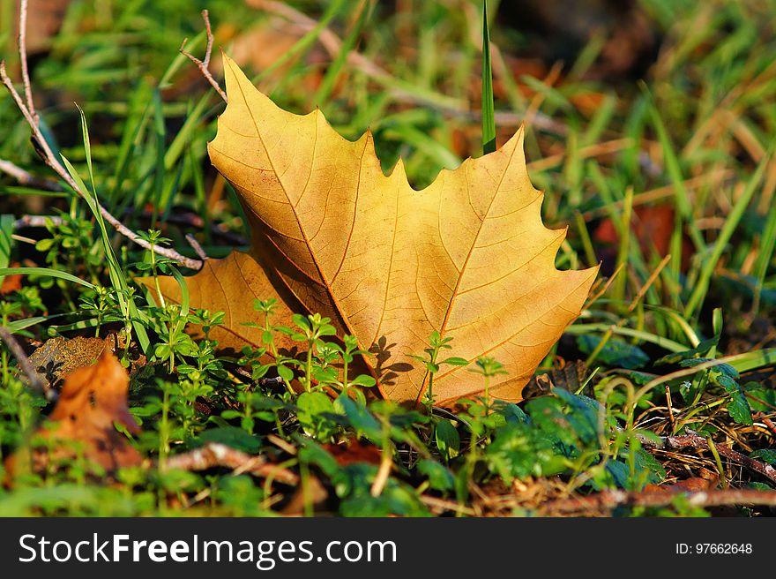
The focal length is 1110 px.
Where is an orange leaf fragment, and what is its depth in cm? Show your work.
Location: (92, 418)
Edge pixels: (37, 469), (118, 362)
Span in the image = √((118 - 37)² + (469 - 362)²) = 134 px
Actual span ≈ 4.0 cm
Distance from the camera = focal length × actual span / span in the image = 1110 × 4.0 / 134 = 33.1 cm
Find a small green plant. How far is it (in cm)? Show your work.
Location: (436, 362)
Edge pixels: (426, 405), (438, 332)
Span in the image = √((438 - 426)² + (405 - 332)²) = 74 px
Actual span ≈ 2.5 cm
Distance from the camera = focal length × actual span / span in the image = 1110 × 2.5 / 74 = 37.5 cm
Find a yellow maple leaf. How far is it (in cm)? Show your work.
Location: (388, 251)
Edge pixels: (212, 160), (568, 322)
Span in the image = √((568 - 212)² + (322 - 160)²) = 391 px
Actual span ≈ 13.3 cm
Distance from the camera = focal length × actual span / span in the image = 1110 × 13.3 / 391 = 37.8 cm
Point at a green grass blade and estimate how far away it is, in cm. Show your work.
Location: (723, 241)
Edge pixels: (686, 317), (765, 158)
Span in the image = √((765 - 686)² + (317 - 158)²) = 178 px
Actual span ≈ 8.0 cm
Distance from the camera = focal length × actual span / span in the image = 1110 × 8.0 / 178 = 49.9 cm
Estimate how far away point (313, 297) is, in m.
0.383
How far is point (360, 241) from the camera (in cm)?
37.5
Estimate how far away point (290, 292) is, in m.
0.387
